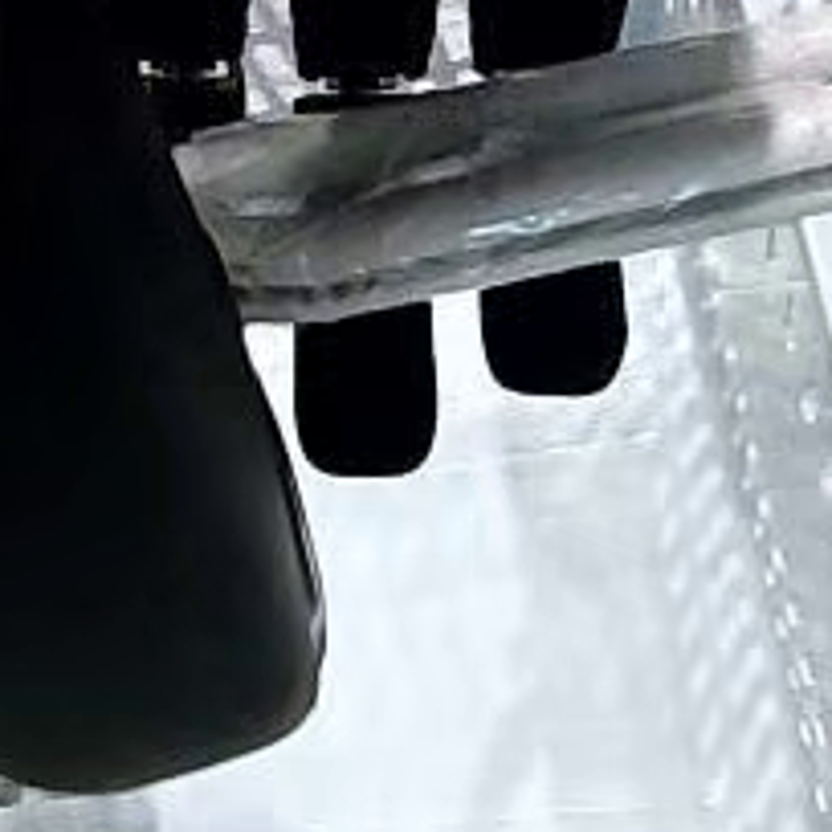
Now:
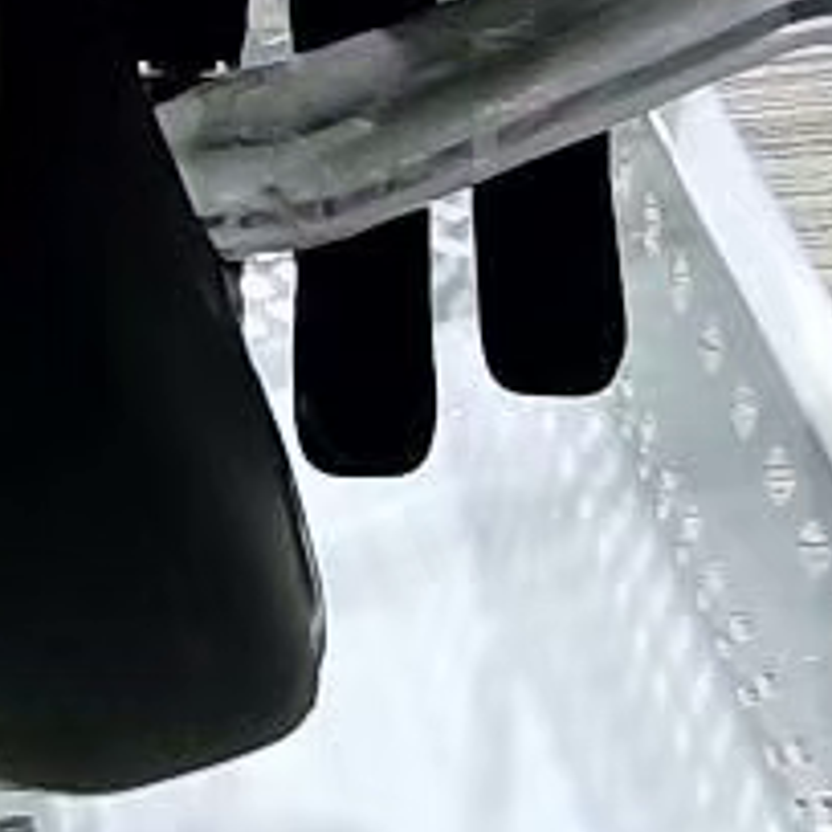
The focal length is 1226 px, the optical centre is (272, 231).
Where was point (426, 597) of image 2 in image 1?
hidden
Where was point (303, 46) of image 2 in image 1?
moved
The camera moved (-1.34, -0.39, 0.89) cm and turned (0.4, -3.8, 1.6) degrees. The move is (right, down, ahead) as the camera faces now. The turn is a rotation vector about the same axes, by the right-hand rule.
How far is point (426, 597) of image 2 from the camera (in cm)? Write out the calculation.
Match in image 1: hidden, so can't triangulate
Estimated depth ≈ 39.8 cm
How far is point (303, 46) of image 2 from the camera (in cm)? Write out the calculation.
Match in image 1: it moved, so can't triangulate
Estimated depth ≈ 10.3 cm
